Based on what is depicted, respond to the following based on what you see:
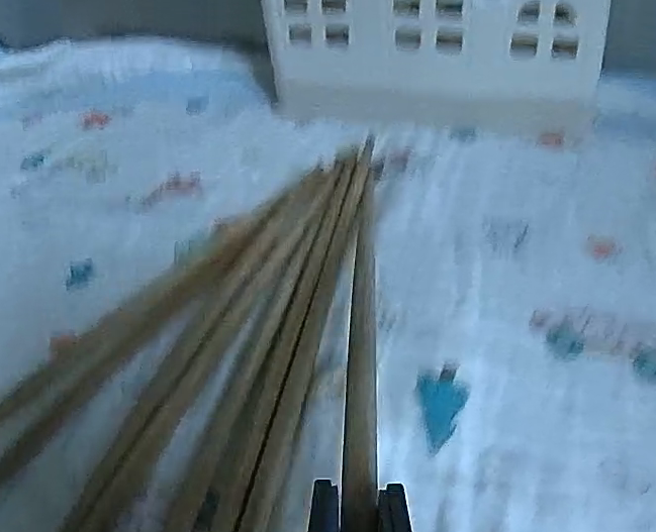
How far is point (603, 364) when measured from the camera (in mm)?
195

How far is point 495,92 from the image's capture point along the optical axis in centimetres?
32.2

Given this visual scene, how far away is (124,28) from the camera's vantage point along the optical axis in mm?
457

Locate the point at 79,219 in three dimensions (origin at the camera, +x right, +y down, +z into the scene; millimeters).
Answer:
(-128, -26, 304)

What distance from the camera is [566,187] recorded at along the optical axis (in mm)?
284

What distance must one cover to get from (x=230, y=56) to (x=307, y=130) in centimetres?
11.8

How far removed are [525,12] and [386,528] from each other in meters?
0.27

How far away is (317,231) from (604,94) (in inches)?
8.88

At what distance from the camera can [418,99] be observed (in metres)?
0.34

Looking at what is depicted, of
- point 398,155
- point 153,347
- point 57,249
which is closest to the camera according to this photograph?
point 153,347

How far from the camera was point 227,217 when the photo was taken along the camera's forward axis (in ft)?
0.94

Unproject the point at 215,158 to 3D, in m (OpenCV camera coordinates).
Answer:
(-0.061, -0.059, 0.335)

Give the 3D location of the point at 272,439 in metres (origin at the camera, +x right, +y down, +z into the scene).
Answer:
(-0.017, 0.052, 0.182)

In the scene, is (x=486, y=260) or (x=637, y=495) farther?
(x=486, y=260)

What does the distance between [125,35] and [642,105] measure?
1.259 feet

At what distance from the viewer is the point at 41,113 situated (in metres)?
0.44

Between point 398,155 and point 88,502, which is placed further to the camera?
point 398,155

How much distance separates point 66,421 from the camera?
199 mm

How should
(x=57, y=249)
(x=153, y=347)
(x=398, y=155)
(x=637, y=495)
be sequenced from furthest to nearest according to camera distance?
(x=398, y=155), (x=57, y=249), (x=153, y=347), (x=637, y=495)

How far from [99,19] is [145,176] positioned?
21.7cm

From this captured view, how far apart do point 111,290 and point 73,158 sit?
151mm

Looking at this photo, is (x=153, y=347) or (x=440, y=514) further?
(x=153, y=347)

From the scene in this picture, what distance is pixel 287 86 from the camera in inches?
14.10
